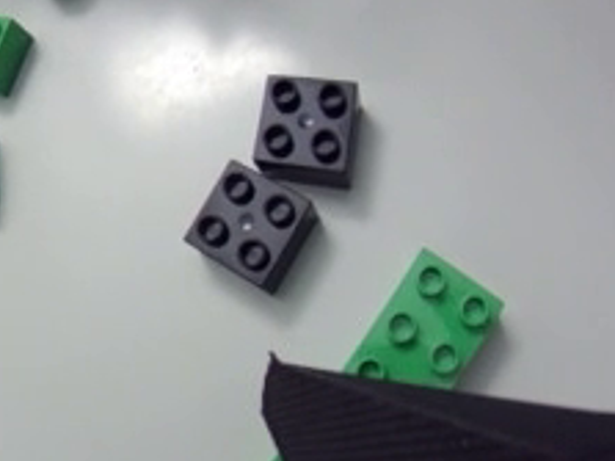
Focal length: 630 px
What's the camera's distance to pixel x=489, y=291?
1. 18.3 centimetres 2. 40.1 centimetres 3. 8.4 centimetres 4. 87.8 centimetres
1. 18.3 centimetres
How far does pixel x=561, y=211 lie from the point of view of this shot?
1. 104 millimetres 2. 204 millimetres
2. 204 millimetres
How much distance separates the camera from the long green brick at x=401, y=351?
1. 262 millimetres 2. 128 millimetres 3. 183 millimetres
3. 183 millimetres
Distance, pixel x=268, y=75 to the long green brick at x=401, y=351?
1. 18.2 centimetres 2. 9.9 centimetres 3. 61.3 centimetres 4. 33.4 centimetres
2. 9.9 centimetres
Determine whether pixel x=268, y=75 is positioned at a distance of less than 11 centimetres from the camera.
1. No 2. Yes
1. No
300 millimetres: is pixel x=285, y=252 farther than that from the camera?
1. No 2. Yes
1. No
